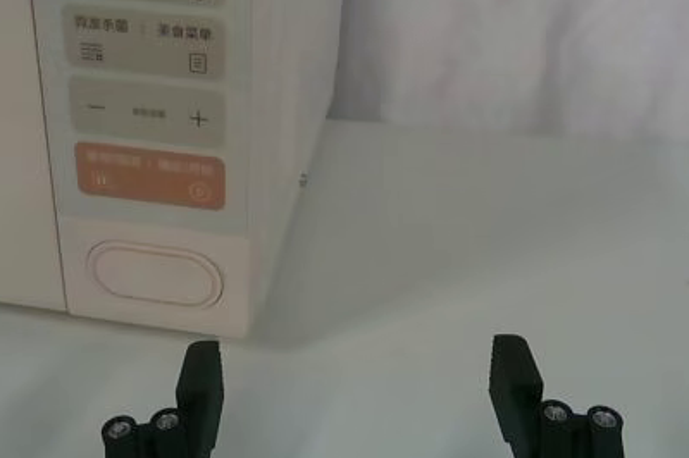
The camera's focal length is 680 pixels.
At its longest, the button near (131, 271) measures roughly 5.5 cm.
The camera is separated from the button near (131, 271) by 27.8 cm.
